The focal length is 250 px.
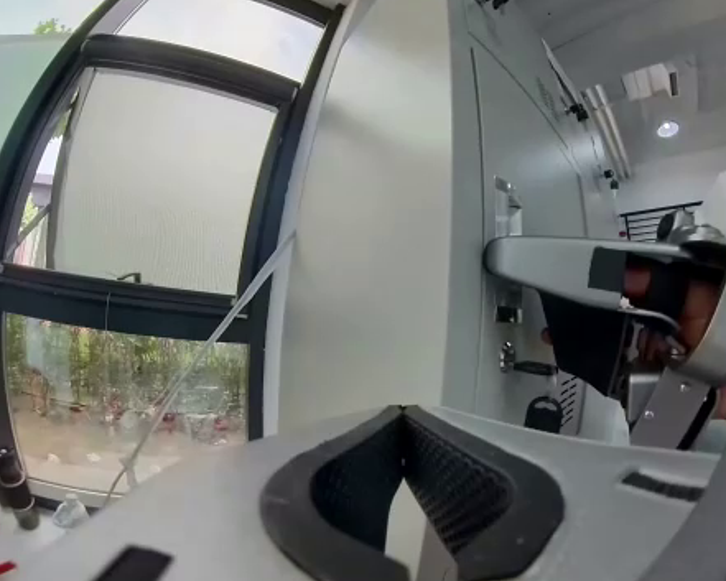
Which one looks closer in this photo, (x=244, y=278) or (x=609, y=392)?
(x=609, y=392)

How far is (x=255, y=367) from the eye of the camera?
0.702 meters

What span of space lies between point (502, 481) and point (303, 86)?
114.8 centimetres

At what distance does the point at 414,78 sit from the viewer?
18.2 cm

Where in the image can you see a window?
(117, 214)

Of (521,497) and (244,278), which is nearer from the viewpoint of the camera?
(521,497)

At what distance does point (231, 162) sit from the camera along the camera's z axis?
783 mm

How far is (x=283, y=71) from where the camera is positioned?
79.4 cm

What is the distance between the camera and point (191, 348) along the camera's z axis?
2.211 ft

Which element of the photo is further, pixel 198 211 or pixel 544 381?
pixel 198 211

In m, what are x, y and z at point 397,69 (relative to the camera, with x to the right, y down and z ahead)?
(0.030, -0.238, 0.213)

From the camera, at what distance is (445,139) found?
5.49 inches

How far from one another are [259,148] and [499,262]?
0.980 meters

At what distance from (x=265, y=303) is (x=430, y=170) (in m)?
0.665

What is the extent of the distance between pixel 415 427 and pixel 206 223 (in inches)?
35.40

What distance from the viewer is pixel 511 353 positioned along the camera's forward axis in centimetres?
15.3

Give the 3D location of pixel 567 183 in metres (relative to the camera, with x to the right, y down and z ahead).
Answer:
(0.276, -0.149, 0.257)

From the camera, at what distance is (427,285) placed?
141mm
